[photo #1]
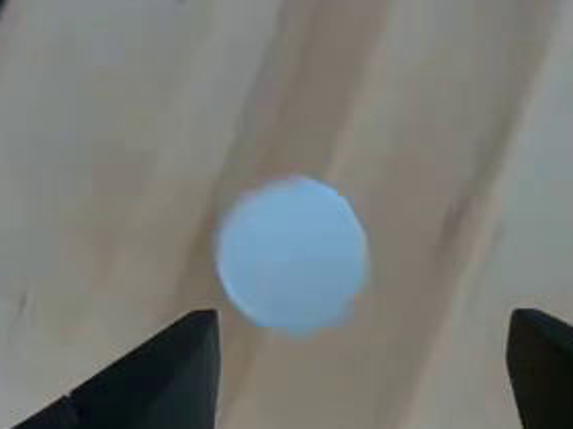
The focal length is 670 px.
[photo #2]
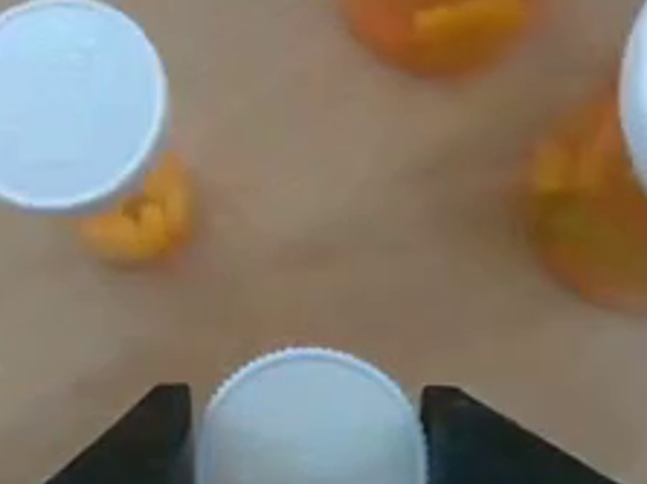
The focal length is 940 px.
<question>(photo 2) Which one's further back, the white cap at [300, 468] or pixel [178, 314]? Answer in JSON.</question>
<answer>{"value": "pixel [178, 314]"}</answer>
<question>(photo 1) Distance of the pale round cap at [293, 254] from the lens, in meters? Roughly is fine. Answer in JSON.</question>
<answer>{"value_m": 0.12}</answer>
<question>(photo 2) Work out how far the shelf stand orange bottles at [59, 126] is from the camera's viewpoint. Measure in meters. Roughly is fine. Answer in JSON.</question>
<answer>{"value_m": 0.11}</answer>
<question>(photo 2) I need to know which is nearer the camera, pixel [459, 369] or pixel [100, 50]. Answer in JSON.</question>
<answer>{"value": "pixel [100, 50]"}</answer>
